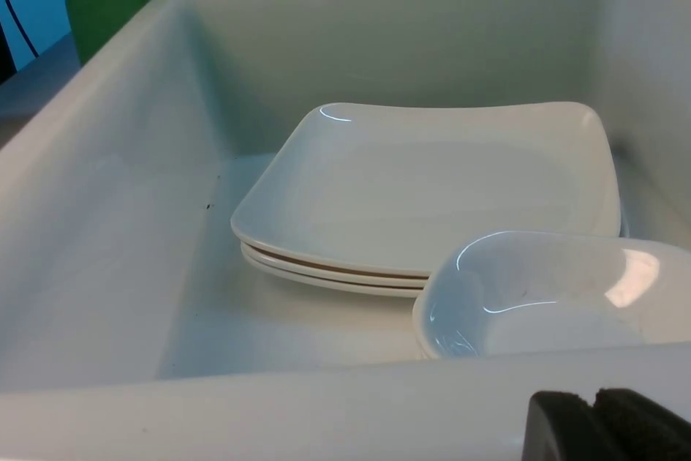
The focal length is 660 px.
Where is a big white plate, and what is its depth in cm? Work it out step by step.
Position in the image: (391, 184)
Edge pixels: (251, 190), (617, 189)
Apparent size = √((617 - 251)² + (190 - 189)²) = 366 px
Actual size ≈ 24.8 cm
Depth = focal length · actual size / apparent size = 660 · 24.8 / 366 = 44.7 cm
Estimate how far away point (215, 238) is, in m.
0.490
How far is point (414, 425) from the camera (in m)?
0.134
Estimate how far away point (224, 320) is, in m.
0.402
